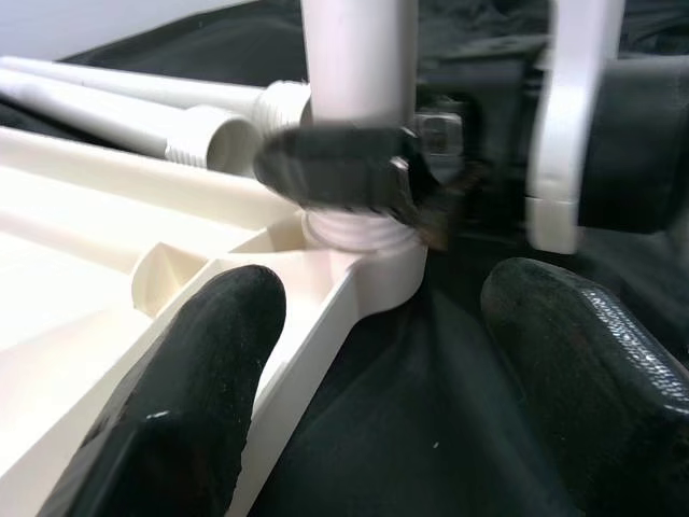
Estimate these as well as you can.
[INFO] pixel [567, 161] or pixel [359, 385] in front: pixel [567, 161]
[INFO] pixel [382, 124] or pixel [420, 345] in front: pixel [382, 124]
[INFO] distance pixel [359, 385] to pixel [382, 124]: 3.4 inches
